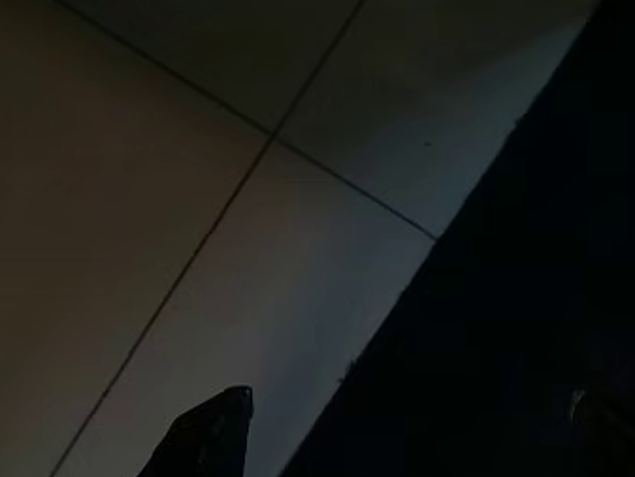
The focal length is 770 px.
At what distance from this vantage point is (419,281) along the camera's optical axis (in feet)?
2.25

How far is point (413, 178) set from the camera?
705 mm

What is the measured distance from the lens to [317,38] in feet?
2.45

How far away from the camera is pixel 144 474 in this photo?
8.5 centimetres

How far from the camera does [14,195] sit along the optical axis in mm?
795

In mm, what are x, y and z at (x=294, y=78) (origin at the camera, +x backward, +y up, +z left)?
(-743, 148, 20)

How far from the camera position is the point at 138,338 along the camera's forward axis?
0.72 m

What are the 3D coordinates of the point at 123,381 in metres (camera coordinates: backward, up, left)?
(-0.715, -0.135, 0.180)

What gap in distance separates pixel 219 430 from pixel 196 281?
0.64 m

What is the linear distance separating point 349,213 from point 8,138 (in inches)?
14.37

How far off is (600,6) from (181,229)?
43.0cm

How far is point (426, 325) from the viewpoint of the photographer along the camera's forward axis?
0.68m

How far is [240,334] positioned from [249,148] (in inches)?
6.91

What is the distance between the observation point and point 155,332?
0.72 m

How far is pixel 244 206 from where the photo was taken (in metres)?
0.73

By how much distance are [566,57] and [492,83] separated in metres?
0.07

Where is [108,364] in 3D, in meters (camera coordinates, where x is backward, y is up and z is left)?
(-0.722, -0.120, 0.196)

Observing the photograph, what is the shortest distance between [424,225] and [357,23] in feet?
0.67
